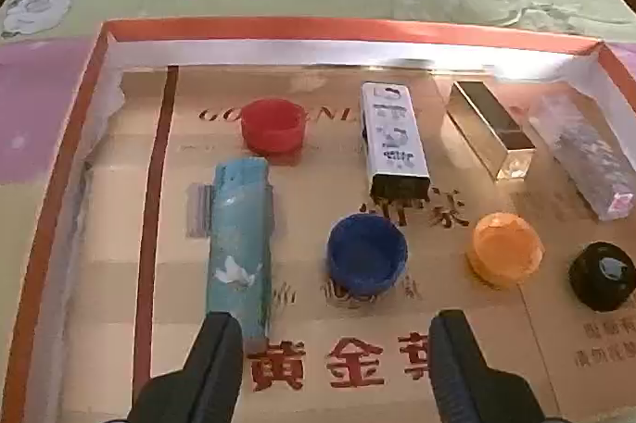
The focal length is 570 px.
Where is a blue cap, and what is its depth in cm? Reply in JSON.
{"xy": [363, 249], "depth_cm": 21.3}
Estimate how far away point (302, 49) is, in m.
0.306
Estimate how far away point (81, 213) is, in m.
0.218
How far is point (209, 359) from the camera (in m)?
0.099
